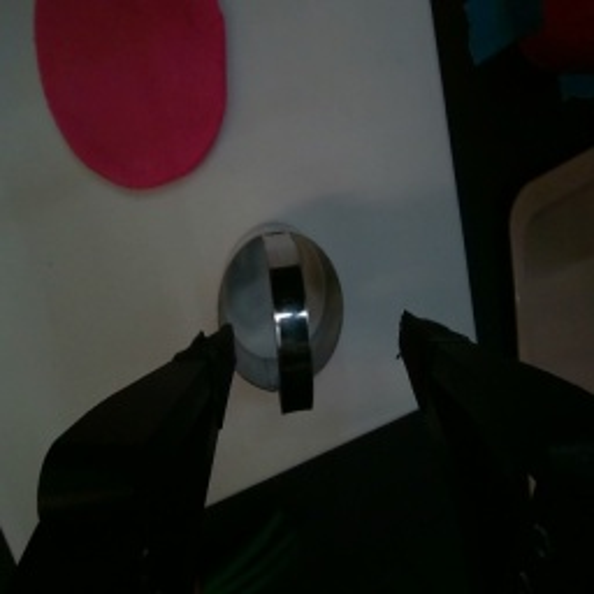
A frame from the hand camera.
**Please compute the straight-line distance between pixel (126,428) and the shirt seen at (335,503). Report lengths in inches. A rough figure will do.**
I don't see the shirt anywhere in the frame.

**Where in the image do you see a white board, and how far from the camera (in inches)?**
(351,163), 8 inches

**Find the depth of pixel (177,258). Report lengths in inches. A rough figure will do.**
7 inches.

